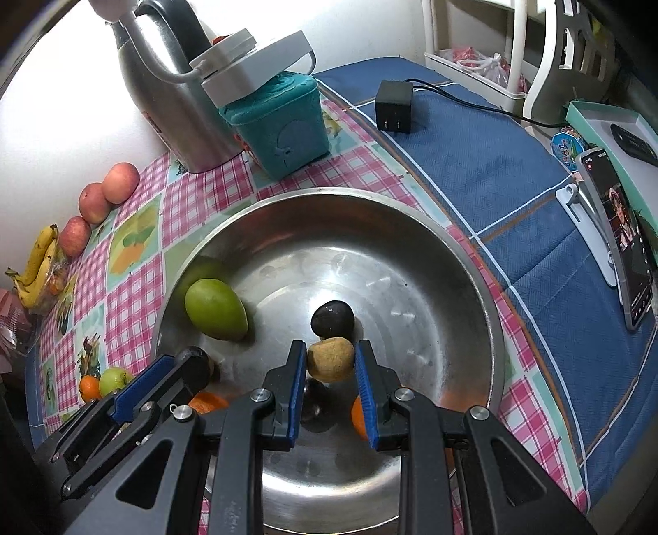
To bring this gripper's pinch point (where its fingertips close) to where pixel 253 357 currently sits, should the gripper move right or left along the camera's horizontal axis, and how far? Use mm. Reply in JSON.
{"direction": "left", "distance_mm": 55}

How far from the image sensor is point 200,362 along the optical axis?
125 millimetres

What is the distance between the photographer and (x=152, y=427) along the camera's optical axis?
0.072 metres

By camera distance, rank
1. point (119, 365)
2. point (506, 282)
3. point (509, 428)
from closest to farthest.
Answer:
1. point (509, 428)
2. point (506, 282)
3. point (119, 365)

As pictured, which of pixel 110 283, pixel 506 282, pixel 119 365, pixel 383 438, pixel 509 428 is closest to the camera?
pixel 383 438

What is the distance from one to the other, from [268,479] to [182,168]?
39.1 cm

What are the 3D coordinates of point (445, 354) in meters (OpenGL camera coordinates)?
(0.073, -0.044, -0.140)

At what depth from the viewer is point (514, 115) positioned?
20.3 centimetres

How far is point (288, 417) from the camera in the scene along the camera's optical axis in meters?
0.072

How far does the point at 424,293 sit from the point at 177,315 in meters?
0.183

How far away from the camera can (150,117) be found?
0.613 ft

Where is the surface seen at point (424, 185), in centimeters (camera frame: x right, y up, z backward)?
(8.4, 8.4, -19.6)

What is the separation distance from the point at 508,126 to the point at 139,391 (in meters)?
0.435

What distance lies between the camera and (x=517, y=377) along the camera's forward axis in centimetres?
12.5

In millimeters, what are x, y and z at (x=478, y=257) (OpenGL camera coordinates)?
(111, 19, -163)

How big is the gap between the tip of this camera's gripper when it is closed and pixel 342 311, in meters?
0.028

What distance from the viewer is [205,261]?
0.595 ft

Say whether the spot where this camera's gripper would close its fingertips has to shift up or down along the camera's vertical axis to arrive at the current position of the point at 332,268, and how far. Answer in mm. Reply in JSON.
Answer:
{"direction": "up", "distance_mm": 47}

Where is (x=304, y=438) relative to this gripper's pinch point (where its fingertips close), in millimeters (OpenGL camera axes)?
(-16, -65, -14)

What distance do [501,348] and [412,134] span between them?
0.225 m

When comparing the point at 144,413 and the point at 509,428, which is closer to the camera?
the point at 144,413

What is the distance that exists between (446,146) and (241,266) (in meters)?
0.228

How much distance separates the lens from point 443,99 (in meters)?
0.243

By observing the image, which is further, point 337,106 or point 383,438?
point 337,106

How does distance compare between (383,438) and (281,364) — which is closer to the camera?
(383,438)

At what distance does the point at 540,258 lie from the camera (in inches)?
5.90

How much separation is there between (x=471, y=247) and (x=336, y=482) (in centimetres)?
19.1
